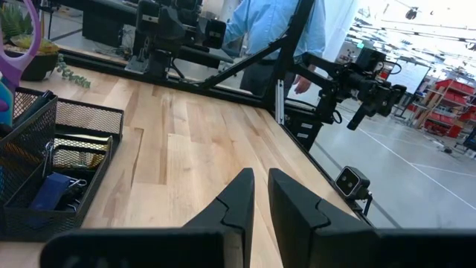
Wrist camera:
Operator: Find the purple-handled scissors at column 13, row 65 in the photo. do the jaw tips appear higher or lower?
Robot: lower
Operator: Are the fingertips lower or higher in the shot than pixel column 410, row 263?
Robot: higher
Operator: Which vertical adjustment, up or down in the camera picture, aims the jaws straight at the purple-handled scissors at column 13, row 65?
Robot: up
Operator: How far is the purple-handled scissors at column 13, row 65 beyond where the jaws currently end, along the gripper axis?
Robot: 13.3 cm
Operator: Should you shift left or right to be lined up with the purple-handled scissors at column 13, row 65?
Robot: left
